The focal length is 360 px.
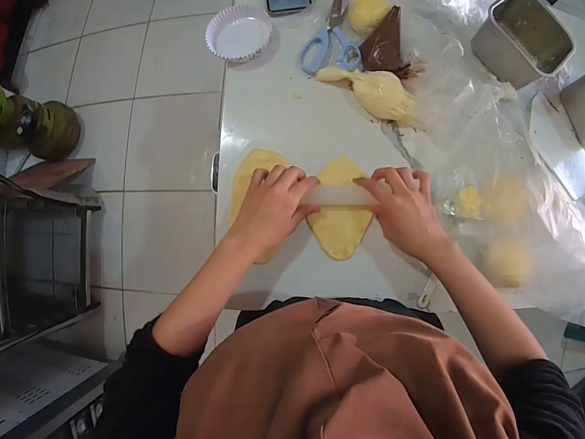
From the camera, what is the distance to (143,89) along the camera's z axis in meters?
1.375

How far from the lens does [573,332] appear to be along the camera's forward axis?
1218 millimetres

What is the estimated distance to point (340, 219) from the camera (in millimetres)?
489

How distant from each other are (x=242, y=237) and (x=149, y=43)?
142.0cm

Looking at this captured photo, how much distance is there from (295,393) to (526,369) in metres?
0.285

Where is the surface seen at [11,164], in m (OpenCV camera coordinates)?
(-1.442, -0.302, 1.390)

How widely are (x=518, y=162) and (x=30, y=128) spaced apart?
60.75 inches

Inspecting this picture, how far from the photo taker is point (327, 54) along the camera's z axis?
1.642 ft

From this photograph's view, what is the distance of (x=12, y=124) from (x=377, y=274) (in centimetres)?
150.5

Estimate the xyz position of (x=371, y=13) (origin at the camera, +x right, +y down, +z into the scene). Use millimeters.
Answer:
(119, -319, 475)

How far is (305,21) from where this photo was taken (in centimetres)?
49.5

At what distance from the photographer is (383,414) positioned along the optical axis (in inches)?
7.05

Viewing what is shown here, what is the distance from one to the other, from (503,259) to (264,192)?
340mm

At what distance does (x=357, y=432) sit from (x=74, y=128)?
5.104 ft

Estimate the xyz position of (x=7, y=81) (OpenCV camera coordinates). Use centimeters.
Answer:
(-151.2, -74.9, 133.1)

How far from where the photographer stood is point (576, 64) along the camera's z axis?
493 millimetres

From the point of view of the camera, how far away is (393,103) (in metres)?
0.456

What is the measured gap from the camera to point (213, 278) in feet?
1.327
